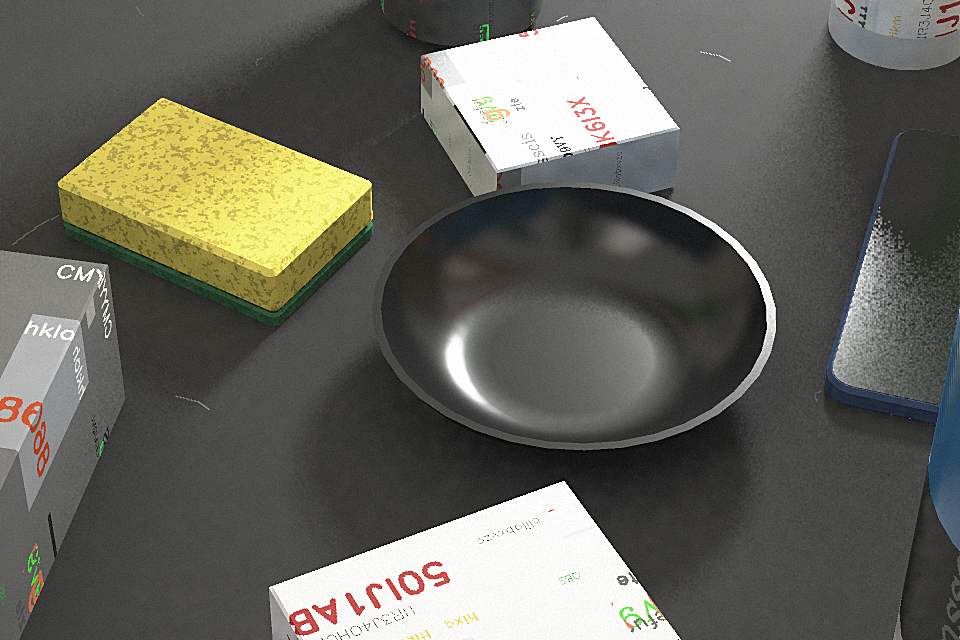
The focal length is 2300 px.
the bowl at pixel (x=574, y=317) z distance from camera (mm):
791
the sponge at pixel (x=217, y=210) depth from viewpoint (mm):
799
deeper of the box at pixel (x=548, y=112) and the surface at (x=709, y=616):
box at pixel (x=548, y=112)
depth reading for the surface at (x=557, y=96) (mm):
846
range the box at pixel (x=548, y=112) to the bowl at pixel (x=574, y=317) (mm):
89
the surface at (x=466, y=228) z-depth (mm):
801
